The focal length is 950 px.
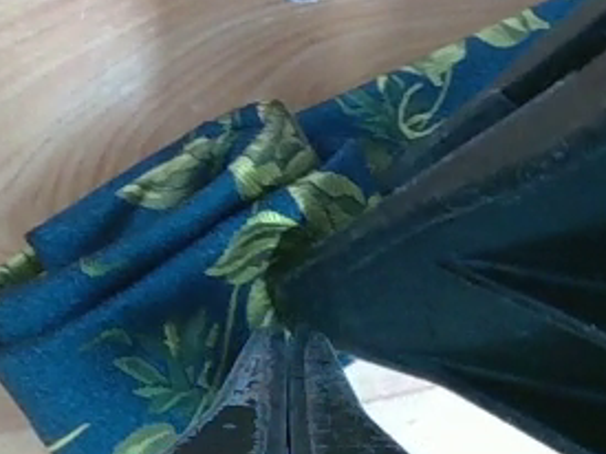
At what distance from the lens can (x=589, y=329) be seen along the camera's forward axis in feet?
0.39

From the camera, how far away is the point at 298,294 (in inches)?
5.69

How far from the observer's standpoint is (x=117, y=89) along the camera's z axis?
164 millimetres

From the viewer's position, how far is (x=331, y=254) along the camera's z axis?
0.453ft

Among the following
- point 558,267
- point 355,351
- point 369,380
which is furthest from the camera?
point 369,380

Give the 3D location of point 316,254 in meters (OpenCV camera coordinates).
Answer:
(0.002, 0.004, 0.143)

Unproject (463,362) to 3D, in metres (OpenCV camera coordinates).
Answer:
(0.024, 0.020, 0.139)

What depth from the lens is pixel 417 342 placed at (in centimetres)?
14.0

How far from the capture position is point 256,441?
3.84 inches

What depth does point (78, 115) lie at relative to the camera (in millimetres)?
162

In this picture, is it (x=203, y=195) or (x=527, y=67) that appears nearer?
(x=527, y=67)

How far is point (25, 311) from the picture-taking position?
0.478 ft

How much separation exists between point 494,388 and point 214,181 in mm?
55

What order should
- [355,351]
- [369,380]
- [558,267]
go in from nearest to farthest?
1. [558,267]
2. [355,351]
3. [369,380]

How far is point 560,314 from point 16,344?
3.19 inches

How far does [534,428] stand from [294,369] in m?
0.04

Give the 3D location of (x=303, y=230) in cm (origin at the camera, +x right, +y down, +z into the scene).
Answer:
(0.0, 0.1, 14.9)

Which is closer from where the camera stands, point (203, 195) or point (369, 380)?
point (203, 195)

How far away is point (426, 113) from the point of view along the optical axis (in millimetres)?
177
